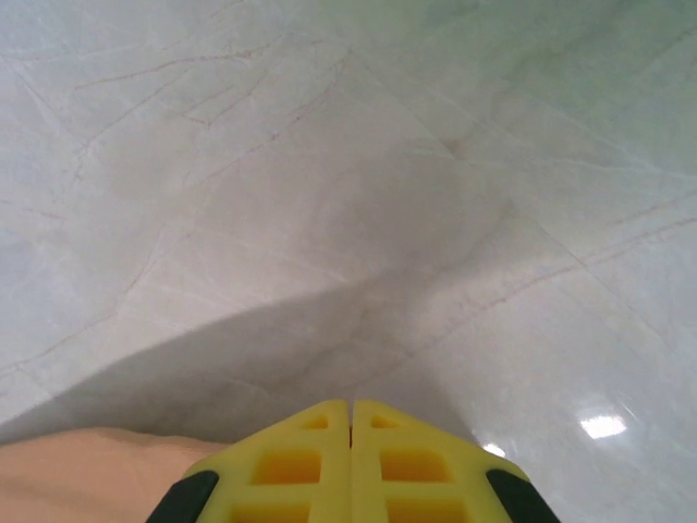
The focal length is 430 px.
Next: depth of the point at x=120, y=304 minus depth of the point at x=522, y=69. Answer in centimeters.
2.9 centimetres.

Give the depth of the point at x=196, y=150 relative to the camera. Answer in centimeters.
12.4 centimetres.

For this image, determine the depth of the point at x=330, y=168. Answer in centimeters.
12.0 centimetres.

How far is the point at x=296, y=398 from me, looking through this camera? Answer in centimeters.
13.4 centimetres.

